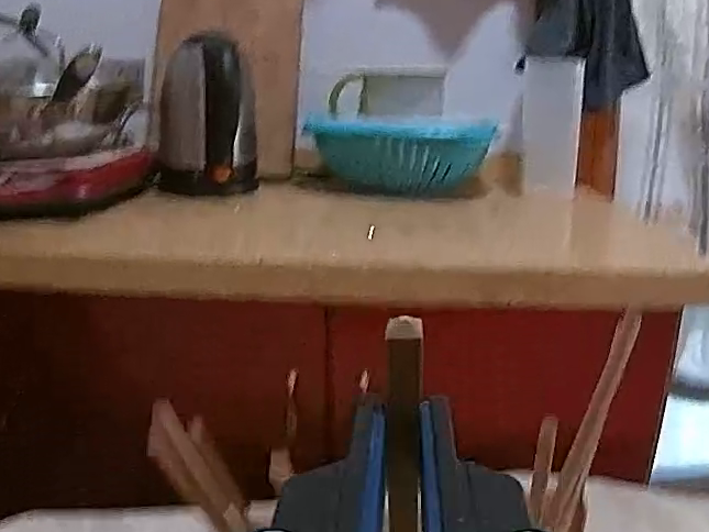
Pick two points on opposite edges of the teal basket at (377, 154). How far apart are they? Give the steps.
Actual size ~ 22.9 cm
Edges: (320, 153), (482, 159)
Apparent size = sqrt((482 - 320)**2 + (159 - 153)**2) = 162 px
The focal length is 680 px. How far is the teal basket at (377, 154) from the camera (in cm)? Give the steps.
Depth = focal length * actual size / apparent size = 680 * 22.9 / 162 = 96.1 cm
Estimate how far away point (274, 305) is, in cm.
64.9
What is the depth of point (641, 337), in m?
0.671
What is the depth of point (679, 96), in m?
1.359
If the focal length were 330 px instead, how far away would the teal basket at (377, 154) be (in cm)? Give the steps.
Depth = focal length * actual size / apparent size = 330 * 22.9 / 162 = 46.6 cm
